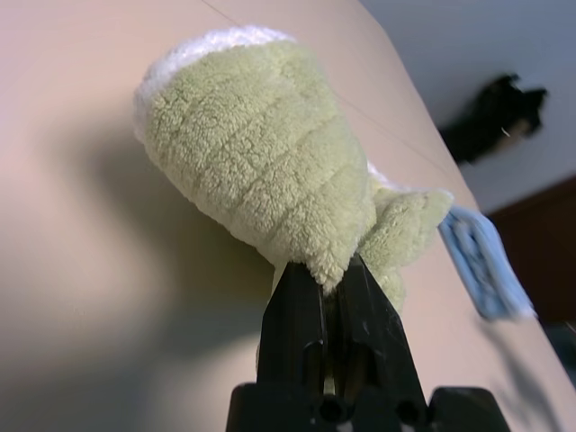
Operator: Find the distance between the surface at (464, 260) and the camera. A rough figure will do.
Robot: 0.48 m.
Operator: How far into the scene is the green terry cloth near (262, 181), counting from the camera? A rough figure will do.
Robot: Depth: 0.10 m.
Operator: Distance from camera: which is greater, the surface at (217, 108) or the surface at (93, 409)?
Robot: That's the surface at (93, 409).
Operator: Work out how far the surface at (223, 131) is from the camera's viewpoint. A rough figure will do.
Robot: Roughly 0.10 m from the viewpoint.
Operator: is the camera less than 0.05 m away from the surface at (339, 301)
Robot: No.
